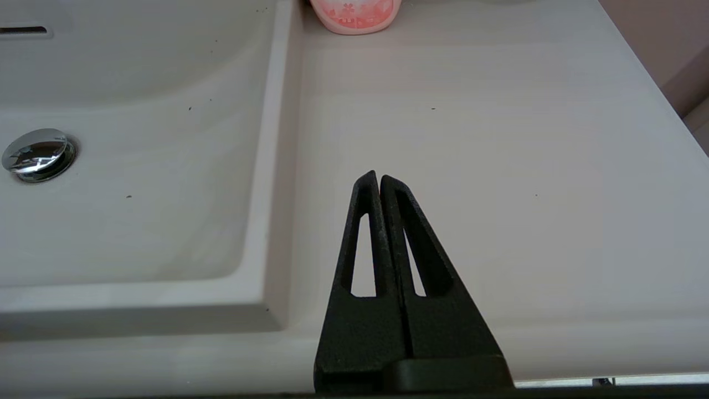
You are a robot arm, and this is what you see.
From the counter at (498, 139) to the spot at (279, 189) it is twenty centimetres.
Measured from the camera, the spot at (226, 308) is twenty-two centimetres away.
Of the two, the counter at (498, 139) and the spot at (104, 287), the farther is the counter at (498, 139).
Weighing the spot at (32, 378) against the spot at (148, 87) for camera distance, the nearer is the spot at (32, 378).
